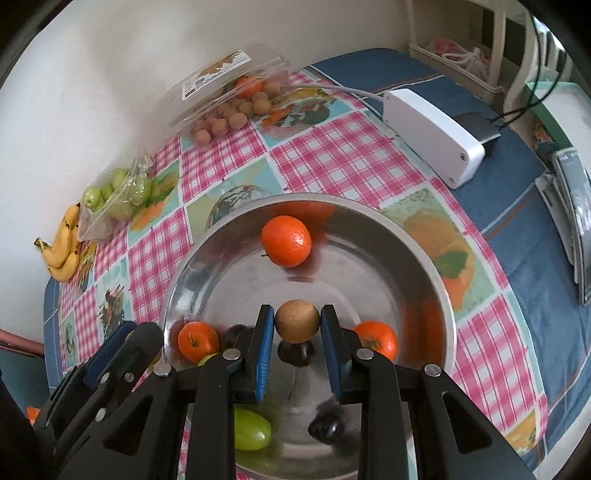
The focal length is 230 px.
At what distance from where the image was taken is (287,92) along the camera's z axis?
0.904 feet

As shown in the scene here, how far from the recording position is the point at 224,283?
20.3 centimetres

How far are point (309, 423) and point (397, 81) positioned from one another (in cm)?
42.8

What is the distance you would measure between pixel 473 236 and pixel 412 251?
80 millimetres

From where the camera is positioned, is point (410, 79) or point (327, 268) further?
point (410, 79)

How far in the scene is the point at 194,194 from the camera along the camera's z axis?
0.258m

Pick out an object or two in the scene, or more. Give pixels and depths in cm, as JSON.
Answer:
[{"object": "power strip", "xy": [432, 137], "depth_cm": 15.8}, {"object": "metal bowl", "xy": [425, 259], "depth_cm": 13.1}]

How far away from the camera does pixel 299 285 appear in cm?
18.6

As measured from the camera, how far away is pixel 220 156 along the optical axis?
0.877ft

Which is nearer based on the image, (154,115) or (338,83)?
(338,83)

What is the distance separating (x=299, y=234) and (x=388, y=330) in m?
0.091

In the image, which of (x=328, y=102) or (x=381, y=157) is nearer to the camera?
(x=381, y=157)

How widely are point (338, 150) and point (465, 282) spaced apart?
0.177 metres

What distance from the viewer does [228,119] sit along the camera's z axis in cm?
27.5

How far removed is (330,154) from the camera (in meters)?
0.219

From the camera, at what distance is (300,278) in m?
0.187

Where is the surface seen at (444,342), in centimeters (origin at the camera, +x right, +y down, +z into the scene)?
(9.4, 5.5, 11.1)

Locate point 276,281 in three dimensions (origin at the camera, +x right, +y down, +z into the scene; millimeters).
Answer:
(-16, 23, 193)
